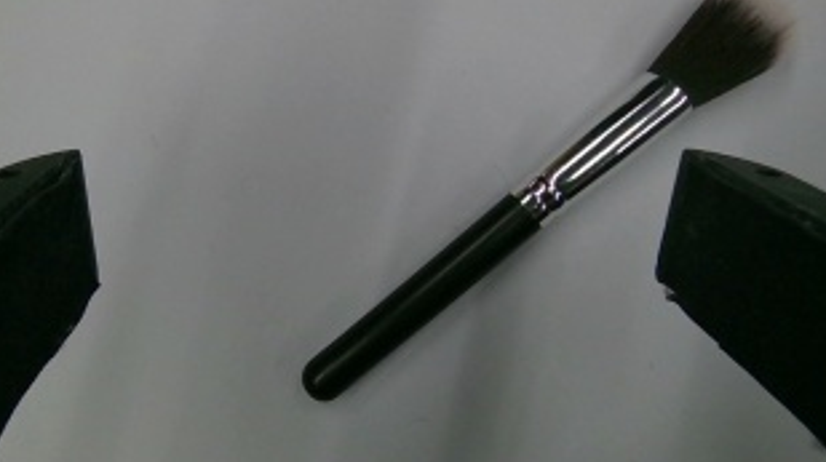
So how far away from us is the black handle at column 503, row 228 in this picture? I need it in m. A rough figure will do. The black handle at column 503, row 228 is at a depth of 0.15m.
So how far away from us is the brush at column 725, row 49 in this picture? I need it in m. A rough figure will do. The brush at column 725, row 49 is at a depth of 0.14m.
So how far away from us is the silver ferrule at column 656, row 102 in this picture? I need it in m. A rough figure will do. The silver ferrule at column 656, row 102 is at a depth of 0.14m.
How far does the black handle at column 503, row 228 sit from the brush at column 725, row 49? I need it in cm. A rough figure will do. distance from the brush at column 725, row 49 to the black handle at column 503, row 228 is roughly 7cm
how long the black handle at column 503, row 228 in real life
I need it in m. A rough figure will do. The span of the black handle at column 503, row 228 along its longest direction is 0.07m.
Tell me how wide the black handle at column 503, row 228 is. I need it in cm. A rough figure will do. The width across the black handle at column 503, row 228 works out to 1cm.
